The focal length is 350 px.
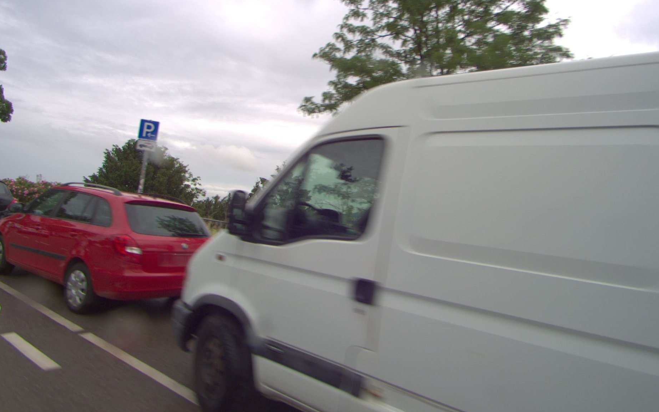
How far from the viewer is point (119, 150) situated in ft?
72.8

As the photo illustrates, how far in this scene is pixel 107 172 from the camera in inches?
850

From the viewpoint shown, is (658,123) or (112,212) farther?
(112,212)

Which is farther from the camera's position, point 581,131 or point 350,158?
point 350,158

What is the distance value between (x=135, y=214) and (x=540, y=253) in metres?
4.14

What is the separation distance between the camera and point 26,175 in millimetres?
13573

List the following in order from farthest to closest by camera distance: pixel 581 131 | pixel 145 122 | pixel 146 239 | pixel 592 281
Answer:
pixel 145 122 → pixel 146 239 → pixel 581 131 → pixel 592 281

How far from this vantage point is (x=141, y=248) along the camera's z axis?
406 cm

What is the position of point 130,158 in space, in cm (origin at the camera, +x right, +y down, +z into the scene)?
(-1201, -274, 2127)

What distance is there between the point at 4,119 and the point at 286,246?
31.0 metres

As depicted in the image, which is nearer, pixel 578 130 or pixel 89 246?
pixel 578 130

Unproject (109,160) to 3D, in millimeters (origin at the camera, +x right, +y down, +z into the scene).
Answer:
(-13337, -2651, 21347)

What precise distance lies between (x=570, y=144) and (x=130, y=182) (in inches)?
928

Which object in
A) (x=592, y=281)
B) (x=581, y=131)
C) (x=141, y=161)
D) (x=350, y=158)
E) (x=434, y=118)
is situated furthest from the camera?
(x=141, y=161)

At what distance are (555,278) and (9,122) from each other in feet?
107

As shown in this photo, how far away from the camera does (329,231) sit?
225 centimetres

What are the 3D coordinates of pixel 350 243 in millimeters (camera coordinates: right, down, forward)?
(126, 211, 2062)

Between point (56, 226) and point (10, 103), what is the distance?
2674cm

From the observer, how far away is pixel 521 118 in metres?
1.77

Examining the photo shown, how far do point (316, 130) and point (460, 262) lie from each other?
3.99 ft

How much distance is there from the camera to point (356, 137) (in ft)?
7.20

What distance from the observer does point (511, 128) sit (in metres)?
1.78

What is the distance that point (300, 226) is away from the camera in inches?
96.4
